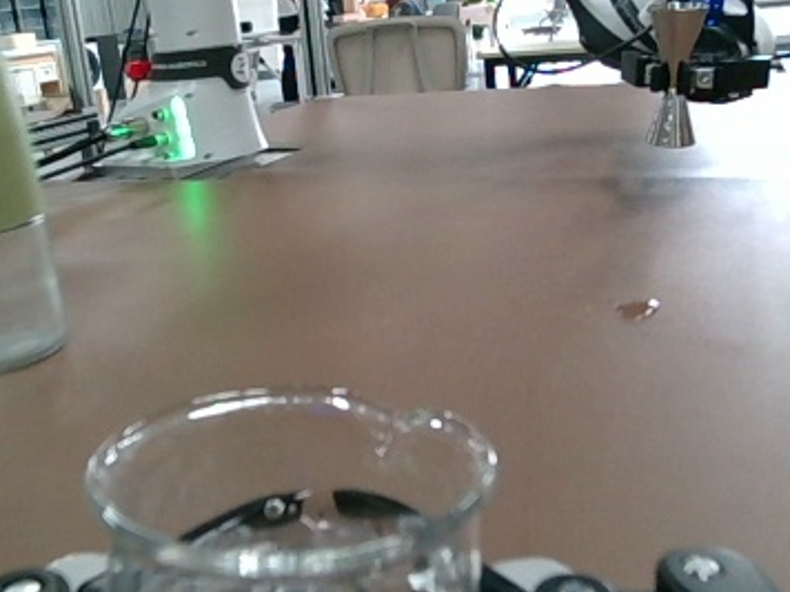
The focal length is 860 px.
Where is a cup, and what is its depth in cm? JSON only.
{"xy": [296, 526], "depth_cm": 14.9}
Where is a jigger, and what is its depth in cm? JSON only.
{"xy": [675, 18], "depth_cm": 78.9}
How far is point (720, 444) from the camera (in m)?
0.355
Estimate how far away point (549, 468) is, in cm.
34.8
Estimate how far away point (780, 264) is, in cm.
55.8
